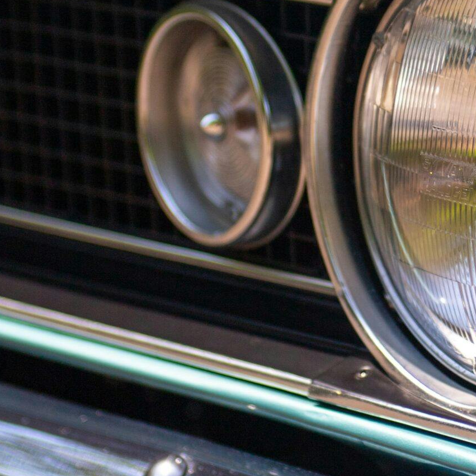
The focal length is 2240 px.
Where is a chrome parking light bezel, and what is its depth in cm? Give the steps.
Position in the image: (271, 124)
Edge pixels: (199, 1), (245, 245)
Apparent span = sqrt((245 - 199)**2 + (245 - 1)**2) = 248 px
True span ~ 10.8 cm
Depth = focal length * true span / apparent span = 2240 * 10.8 / 248 = 97.5 cm
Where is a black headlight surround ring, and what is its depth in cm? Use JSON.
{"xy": [352, 239], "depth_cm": 93.4}
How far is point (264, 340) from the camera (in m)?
0.990
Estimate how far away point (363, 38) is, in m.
0.921
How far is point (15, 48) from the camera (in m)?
1.098
